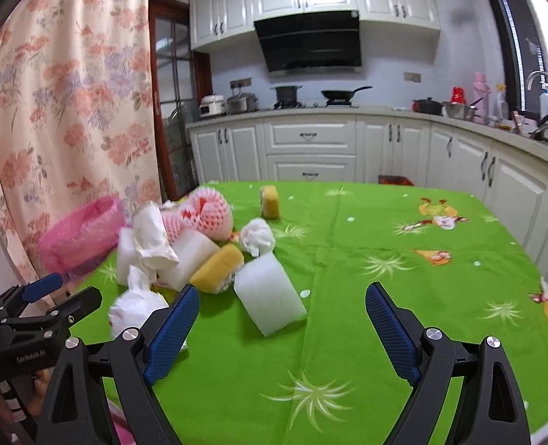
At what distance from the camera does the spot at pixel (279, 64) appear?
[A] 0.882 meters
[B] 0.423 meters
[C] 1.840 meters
C
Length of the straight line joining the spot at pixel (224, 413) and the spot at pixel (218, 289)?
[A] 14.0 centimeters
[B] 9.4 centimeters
A
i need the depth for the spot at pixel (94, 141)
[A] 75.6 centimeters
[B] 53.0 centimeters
B
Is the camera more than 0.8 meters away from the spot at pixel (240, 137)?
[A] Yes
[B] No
A
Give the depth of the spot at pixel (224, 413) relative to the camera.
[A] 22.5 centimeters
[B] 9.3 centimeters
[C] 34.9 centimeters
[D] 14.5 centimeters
D
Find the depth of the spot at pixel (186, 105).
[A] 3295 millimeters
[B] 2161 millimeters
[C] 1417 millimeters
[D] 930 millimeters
B
